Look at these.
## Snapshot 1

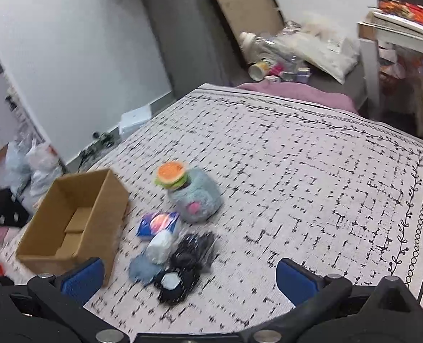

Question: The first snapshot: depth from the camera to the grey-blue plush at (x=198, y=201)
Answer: Around 40.8cm.

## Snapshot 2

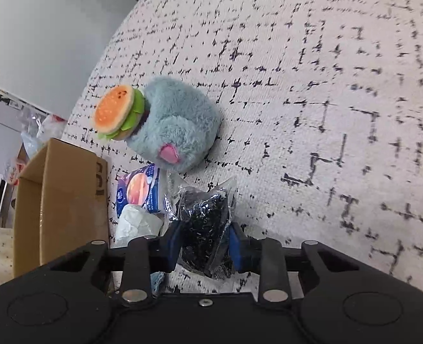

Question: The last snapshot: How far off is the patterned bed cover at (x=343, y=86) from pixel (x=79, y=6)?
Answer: Around 150.3cm.

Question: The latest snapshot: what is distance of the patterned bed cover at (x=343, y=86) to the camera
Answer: Around 16.8cm.

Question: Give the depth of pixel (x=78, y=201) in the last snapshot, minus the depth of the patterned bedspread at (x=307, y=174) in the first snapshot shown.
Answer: -21.7cm.

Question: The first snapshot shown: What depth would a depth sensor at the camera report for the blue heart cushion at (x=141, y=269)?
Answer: Around 38.1cm.

